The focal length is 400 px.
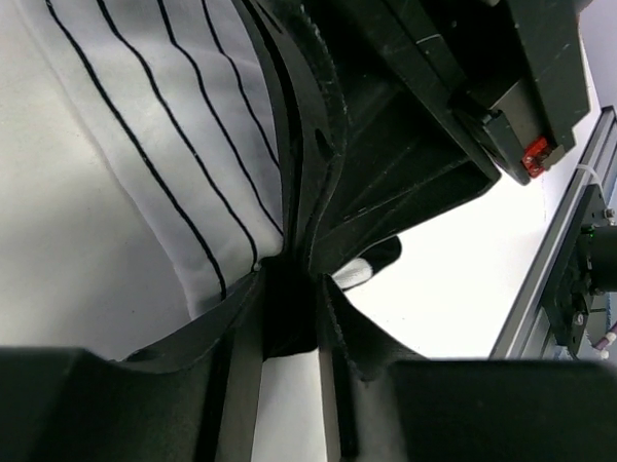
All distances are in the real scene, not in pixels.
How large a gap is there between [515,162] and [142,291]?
0.12 meters

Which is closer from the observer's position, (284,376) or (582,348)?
(284,376)

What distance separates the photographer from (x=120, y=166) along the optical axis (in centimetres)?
12.8

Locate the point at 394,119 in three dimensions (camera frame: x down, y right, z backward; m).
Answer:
(-0.029, 0.022, -0.105)

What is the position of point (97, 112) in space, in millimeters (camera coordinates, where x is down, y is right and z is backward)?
(-37, -66, -125)

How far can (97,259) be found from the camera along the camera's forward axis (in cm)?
12.1

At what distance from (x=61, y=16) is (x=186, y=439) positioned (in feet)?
0.42

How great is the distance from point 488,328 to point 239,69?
9.06 inches

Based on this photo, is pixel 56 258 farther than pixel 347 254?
No

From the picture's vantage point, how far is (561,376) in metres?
0.03

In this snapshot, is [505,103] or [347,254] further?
[347,254]

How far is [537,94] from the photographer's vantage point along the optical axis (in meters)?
0.09

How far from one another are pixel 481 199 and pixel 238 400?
0.24 m

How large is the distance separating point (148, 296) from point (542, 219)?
1.134ft

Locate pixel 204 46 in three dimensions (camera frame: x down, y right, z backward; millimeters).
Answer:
(-70, -40, -152)

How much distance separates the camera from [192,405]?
0.197 ft

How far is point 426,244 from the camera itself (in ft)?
0.77

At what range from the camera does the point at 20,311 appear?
0.11 meters

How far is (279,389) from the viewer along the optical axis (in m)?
0.16

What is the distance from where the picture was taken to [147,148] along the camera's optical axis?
0.439 ft

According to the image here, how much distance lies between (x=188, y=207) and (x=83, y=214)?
3.3 cm

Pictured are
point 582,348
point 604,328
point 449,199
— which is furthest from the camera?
point 604,328

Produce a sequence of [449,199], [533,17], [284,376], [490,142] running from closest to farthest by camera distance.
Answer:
[533,17] < [490,142] < [449,199] < [284,376]
